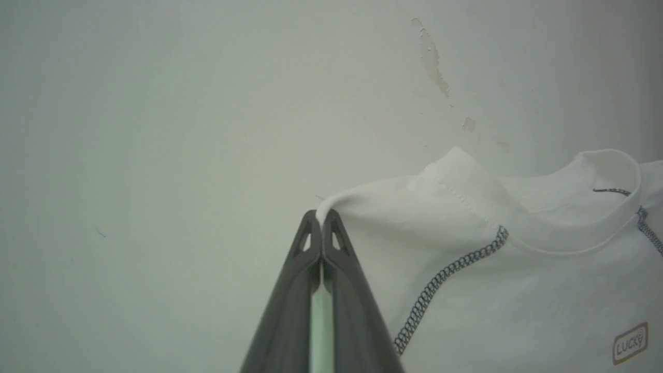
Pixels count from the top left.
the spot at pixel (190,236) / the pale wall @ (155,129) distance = 3.7 inches
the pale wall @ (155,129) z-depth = 8.3 inches
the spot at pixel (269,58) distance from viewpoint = 9.4 inches
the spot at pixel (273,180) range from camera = 8.9 inches
